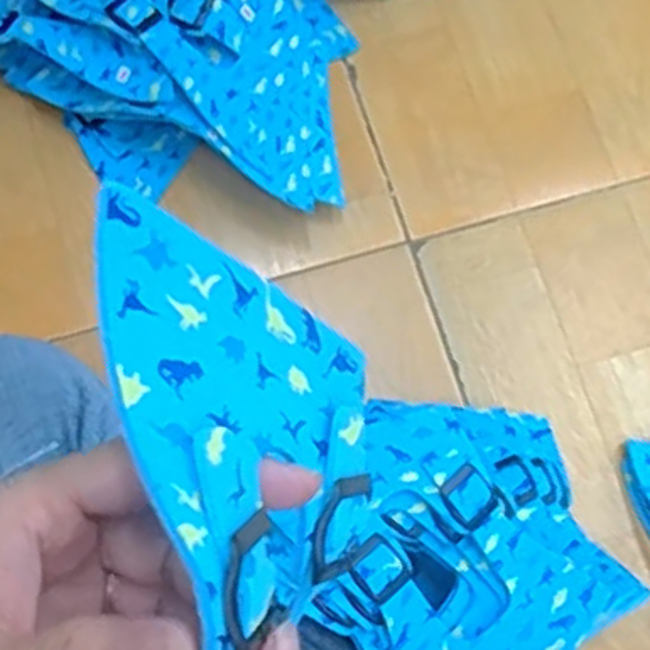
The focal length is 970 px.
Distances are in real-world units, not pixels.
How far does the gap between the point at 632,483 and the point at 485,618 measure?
0.546 feet

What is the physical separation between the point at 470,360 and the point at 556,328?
0.216 feet

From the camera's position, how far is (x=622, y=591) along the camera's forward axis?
1.915 feet

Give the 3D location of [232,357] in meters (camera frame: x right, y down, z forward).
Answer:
(-0.023, 0.008, 0.237)

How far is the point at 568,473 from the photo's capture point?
663 millimetres

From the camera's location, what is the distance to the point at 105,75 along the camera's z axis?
0.686 meters

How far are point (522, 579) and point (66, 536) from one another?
379mm

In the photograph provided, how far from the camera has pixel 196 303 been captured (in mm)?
223

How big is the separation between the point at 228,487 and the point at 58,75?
0.567 metres

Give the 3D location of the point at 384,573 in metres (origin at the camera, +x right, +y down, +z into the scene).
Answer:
(0.032, 0.137, 0.524)

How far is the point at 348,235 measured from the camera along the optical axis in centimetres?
71.5

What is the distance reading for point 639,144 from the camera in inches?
29.70

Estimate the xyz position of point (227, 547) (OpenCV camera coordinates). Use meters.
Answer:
(-0.022, 0.049, 0.209)

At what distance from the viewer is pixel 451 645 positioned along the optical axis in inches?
21.67

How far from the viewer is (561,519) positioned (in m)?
0.633

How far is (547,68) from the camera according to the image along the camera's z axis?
0.770 metres
